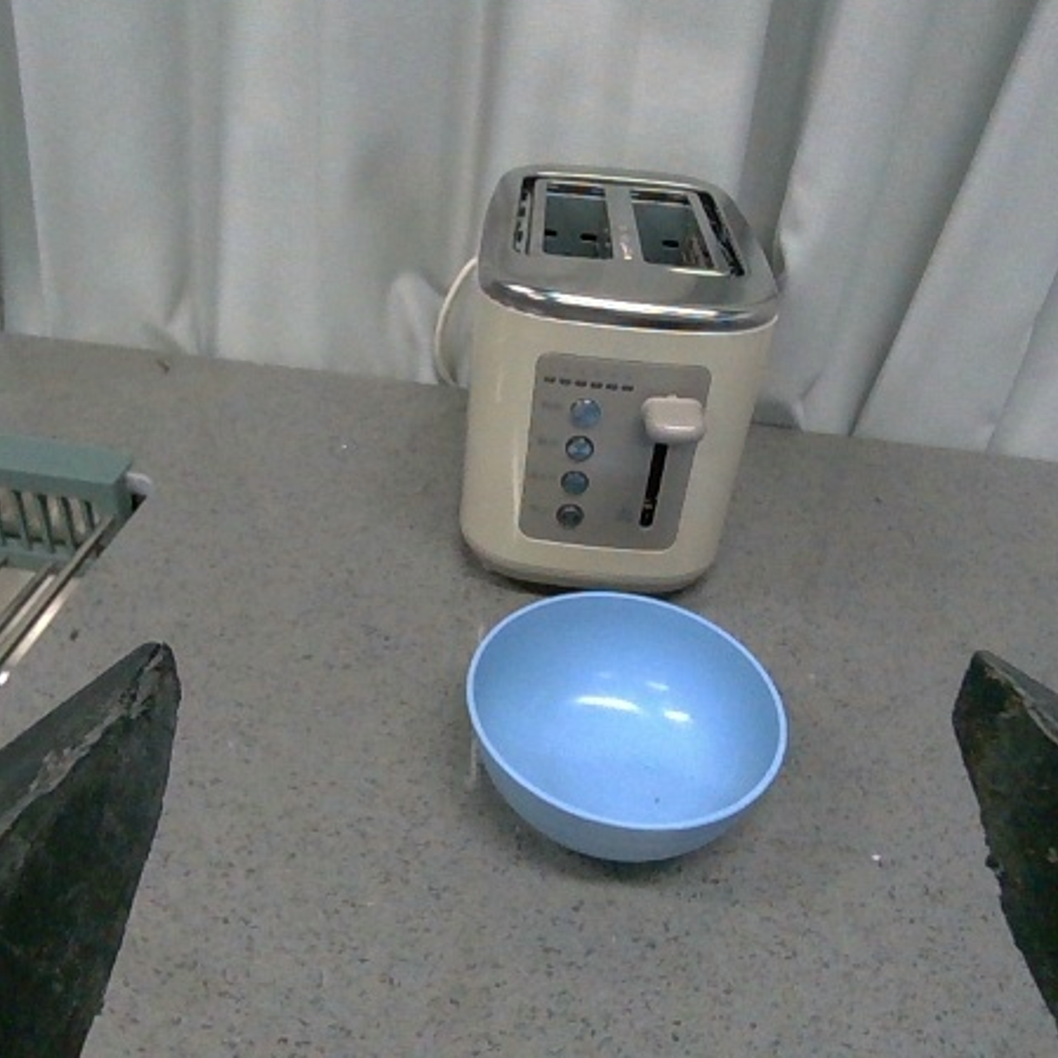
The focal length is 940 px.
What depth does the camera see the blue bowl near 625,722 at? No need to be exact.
about 46 cm
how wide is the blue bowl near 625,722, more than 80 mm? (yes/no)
yes
